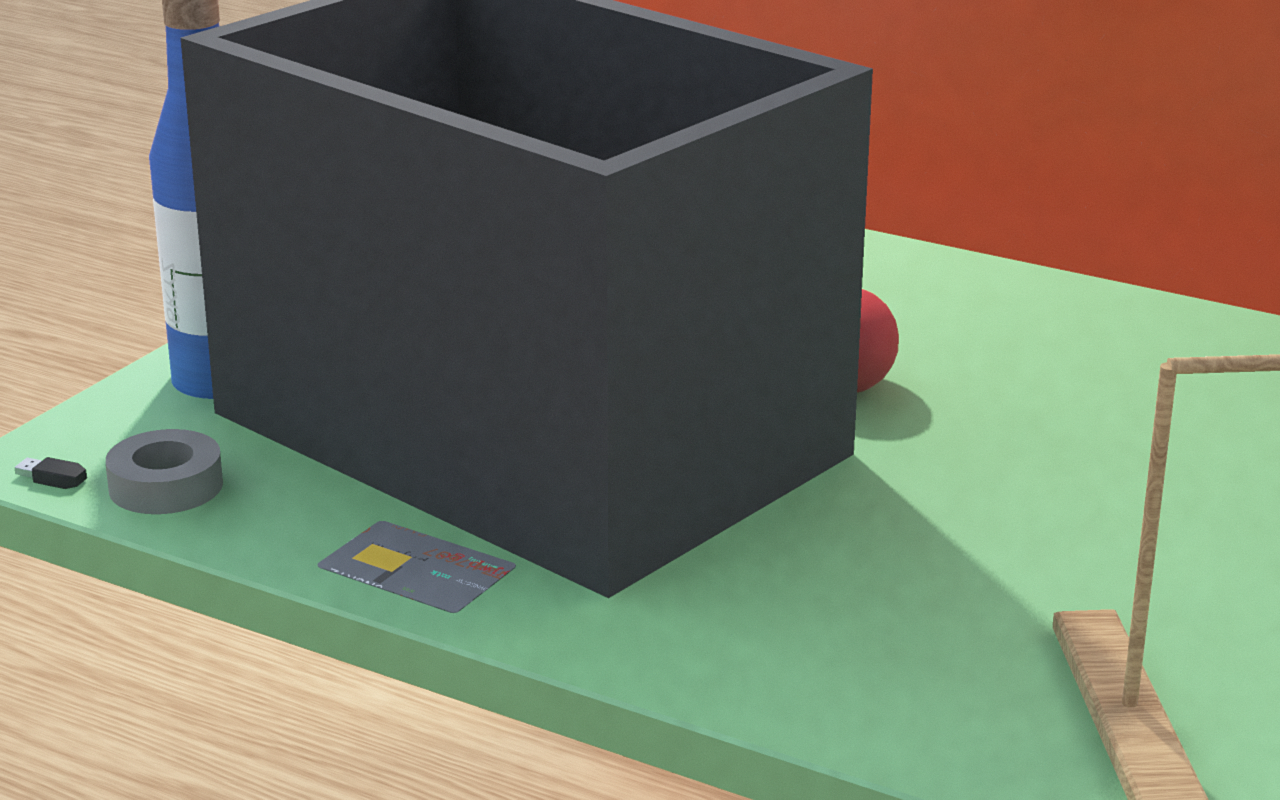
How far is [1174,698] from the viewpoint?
1.04m

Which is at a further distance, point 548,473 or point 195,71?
point 195,71

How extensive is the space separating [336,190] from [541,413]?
16.1 centimetres

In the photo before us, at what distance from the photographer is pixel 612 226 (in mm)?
1037

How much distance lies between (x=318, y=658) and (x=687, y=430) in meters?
1.12

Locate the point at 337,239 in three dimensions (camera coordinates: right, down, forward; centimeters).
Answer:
(-15.4, -8.2, 116.9)

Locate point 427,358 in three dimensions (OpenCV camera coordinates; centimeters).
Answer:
(-10.7, -2.1, 115.3)

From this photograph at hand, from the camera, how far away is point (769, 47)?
1.19 meters

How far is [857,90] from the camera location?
1.15m

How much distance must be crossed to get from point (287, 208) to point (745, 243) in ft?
0.80

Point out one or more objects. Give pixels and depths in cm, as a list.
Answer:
- plug (52, 472): 121.7 cm

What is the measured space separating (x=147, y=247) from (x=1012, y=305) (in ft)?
6.13

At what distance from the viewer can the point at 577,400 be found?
1087mm

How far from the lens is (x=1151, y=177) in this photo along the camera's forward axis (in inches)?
62.59

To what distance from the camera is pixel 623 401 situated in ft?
3.55

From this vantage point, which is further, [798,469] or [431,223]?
[798,469]

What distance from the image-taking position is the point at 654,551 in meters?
1.14
